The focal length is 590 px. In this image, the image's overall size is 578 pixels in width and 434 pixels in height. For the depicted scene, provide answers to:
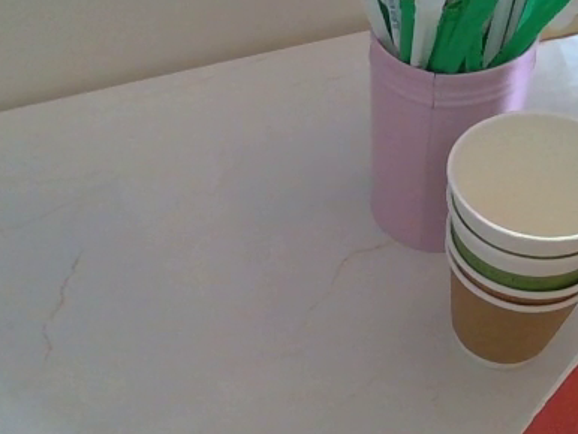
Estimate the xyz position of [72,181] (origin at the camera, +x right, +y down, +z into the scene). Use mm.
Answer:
(-187, -29, 539)

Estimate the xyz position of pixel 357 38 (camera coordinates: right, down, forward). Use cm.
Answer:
(7.4, -18.9, 64.1)

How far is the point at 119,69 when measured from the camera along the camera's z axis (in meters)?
0.63

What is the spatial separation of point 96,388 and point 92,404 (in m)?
0.01

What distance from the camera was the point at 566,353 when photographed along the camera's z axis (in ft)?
1.20

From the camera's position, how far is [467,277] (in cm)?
30.3

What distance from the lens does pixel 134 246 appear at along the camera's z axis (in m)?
0.48

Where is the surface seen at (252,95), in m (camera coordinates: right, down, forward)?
(-0.034, -0.118, 0.594)

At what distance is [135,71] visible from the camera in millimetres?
637

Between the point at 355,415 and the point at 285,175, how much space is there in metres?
0.23

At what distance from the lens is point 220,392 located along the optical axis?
382mm

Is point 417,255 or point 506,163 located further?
point 417,255

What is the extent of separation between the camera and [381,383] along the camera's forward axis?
371mm

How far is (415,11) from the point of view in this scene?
0.945ft

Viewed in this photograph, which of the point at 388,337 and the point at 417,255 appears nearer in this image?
the point at 388,337

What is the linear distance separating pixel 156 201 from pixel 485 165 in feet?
0.96

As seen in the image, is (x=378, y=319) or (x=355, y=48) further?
(x=355, y=48)

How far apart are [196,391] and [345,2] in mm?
439

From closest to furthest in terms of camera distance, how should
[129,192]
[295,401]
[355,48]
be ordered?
[295,401]
[129,192]
[355,48]

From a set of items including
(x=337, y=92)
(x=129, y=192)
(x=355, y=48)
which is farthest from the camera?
(x=355, y=48)

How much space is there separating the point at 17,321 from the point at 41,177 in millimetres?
152

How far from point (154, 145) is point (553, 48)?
14.77 inches

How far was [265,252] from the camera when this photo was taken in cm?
45.8
